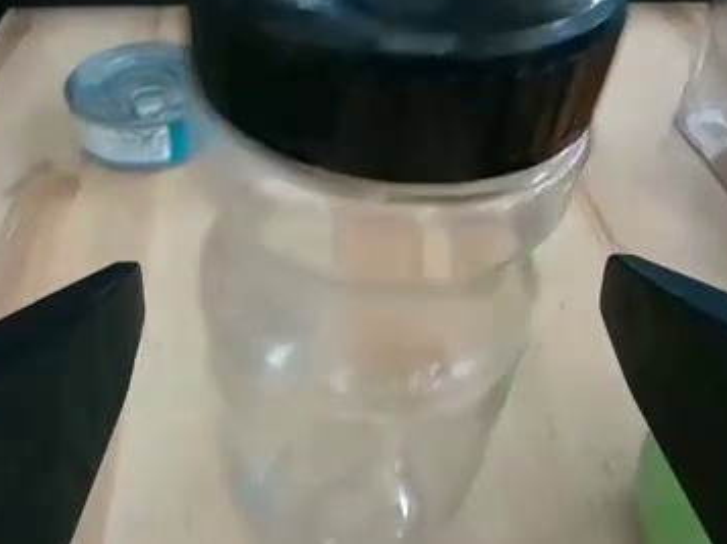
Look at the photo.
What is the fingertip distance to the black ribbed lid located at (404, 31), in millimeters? 48 mm
